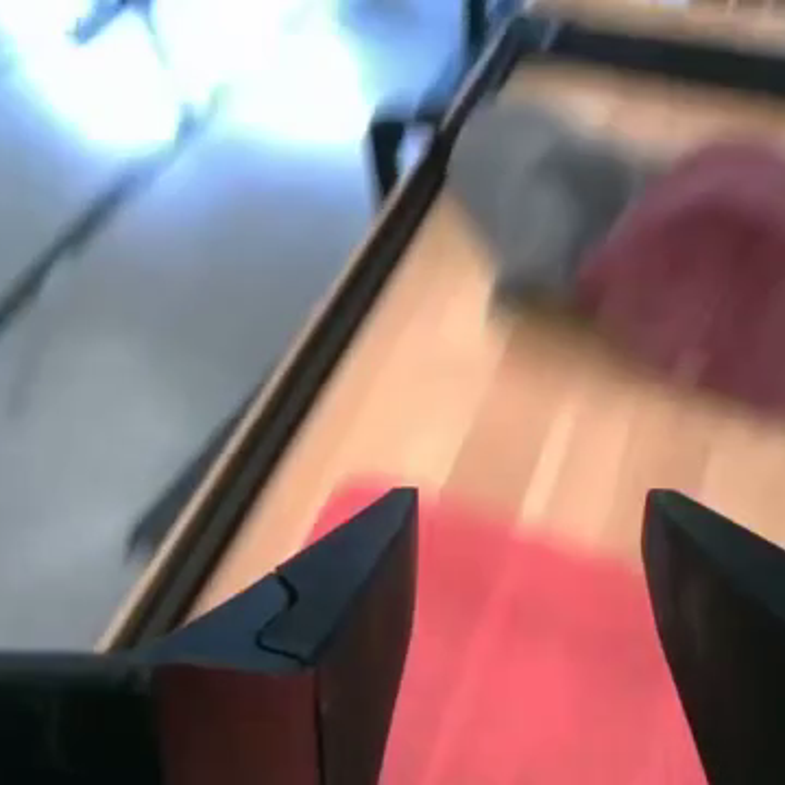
If the image were spun a whole turn in its own plane, would the maroon cap at 707,286 lie to the right or left of the grey hat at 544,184? right
If this shot were printed on clear film and looked at from the front, would the maroon cap at 707,286 appear on the right or left of the grey hat? right
